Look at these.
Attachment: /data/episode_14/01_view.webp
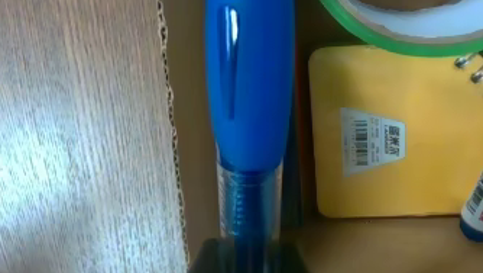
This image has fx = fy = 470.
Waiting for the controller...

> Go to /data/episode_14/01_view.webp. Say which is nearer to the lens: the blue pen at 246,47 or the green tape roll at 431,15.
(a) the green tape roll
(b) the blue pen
(b) the blue pen
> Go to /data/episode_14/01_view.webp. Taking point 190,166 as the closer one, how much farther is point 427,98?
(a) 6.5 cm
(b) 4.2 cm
(a) 6.5 cm
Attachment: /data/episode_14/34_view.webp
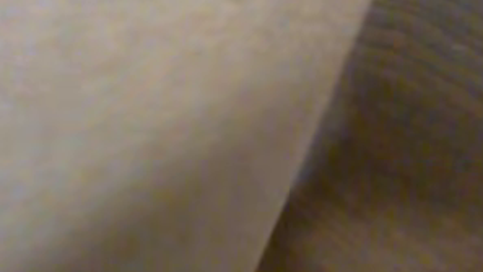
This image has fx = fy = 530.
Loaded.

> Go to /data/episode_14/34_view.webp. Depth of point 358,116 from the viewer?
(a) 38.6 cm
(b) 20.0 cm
(b) 20.0 cm
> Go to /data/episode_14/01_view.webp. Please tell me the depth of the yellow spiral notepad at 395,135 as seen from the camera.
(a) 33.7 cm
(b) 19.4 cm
(b) 19.4 cm
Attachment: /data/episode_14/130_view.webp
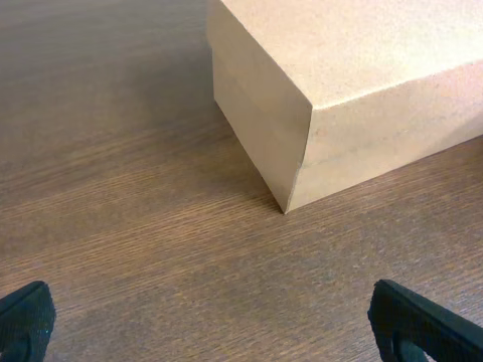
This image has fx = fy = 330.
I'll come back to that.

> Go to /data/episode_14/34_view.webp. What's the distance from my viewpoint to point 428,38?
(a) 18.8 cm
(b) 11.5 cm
(a) 18.8 cm
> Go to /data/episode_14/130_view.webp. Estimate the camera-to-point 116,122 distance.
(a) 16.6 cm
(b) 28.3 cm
(b) 28.3 cm
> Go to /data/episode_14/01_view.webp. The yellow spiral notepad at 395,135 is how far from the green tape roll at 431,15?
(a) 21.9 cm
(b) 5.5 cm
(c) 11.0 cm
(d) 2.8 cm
(b) 5.5 cm
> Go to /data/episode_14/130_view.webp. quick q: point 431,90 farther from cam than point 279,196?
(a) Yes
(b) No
(b) No
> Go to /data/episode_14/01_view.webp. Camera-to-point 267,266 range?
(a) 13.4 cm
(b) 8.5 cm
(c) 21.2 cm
(b) 8.5 cm
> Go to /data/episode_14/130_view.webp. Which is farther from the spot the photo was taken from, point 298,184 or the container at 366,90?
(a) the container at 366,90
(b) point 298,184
(b) point 298,184
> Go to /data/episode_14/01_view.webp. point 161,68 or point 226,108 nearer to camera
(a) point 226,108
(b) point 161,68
(a) point 226,108
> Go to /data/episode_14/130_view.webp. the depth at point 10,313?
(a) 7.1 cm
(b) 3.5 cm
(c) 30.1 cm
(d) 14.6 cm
(a) 7.1 cm
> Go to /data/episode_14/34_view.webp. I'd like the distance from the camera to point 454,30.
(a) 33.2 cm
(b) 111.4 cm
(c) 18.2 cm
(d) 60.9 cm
(c) 18.2 cm
